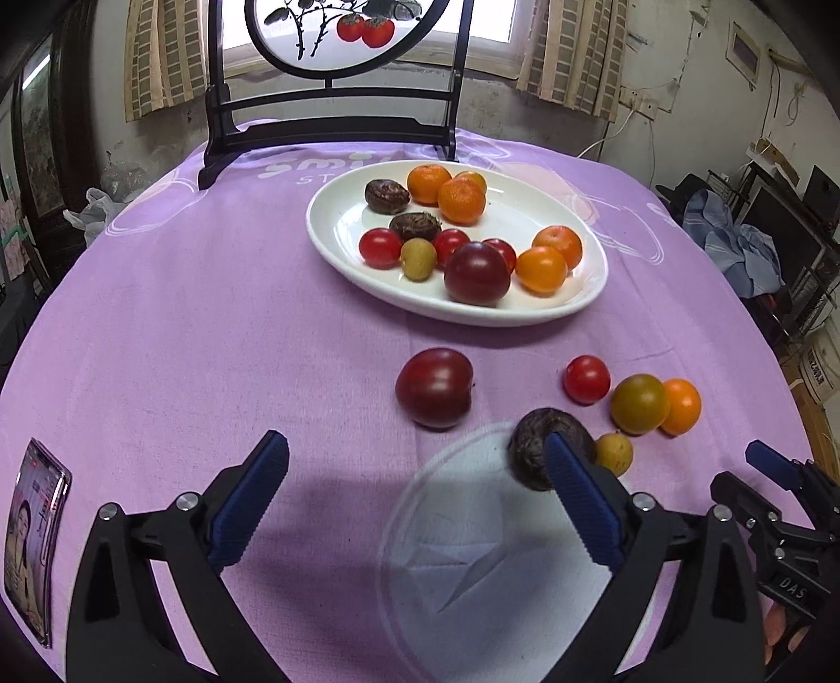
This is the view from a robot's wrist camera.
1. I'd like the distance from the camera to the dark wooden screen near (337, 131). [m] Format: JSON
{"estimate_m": 0.375}
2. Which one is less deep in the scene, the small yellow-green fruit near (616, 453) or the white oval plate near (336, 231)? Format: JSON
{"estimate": "small yellow-green fruit"}
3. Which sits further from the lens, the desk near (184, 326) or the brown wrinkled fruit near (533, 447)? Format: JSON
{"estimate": "desk"}
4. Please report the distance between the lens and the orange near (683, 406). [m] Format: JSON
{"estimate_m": 0.154}
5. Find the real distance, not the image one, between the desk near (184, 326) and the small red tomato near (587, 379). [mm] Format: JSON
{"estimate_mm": 270}
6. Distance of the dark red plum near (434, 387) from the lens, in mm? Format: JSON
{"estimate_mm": 146}
